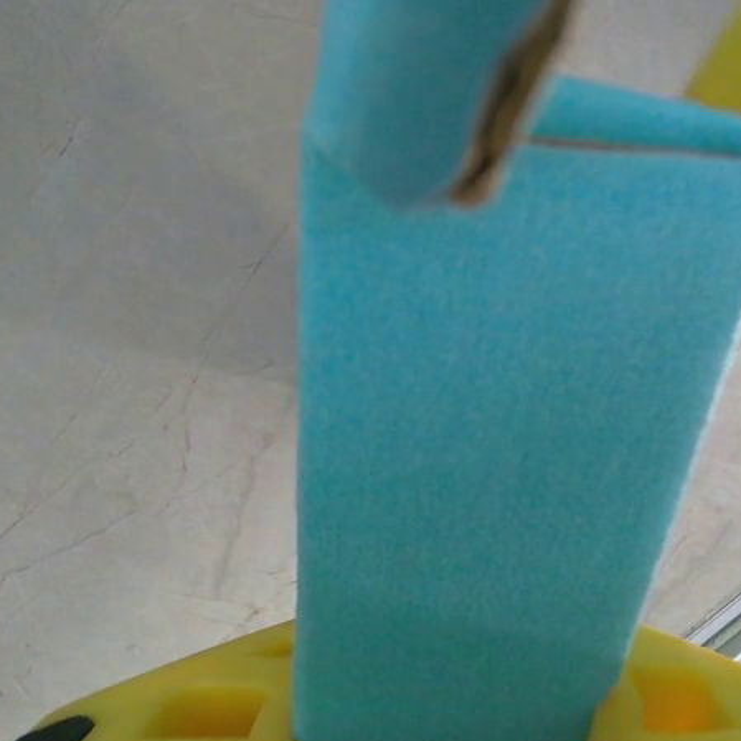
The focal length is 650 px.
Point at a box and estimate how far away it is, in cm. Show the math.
Pixel: (502, 415)
Endpoints: (298, 394), (713, 399)
Apparent size = sqrt((713 - 298)^2 + (399 - 394)^2) = 415 px
Real size ≈ 3.1 cm
Distance from the camera = focal length * real size / apparent size = 650 * 3.1 / 415 = 4.9 cm
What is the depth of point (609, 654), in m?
0.060
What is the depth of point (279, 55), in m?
0.237
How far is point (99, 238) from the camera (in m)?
0.244
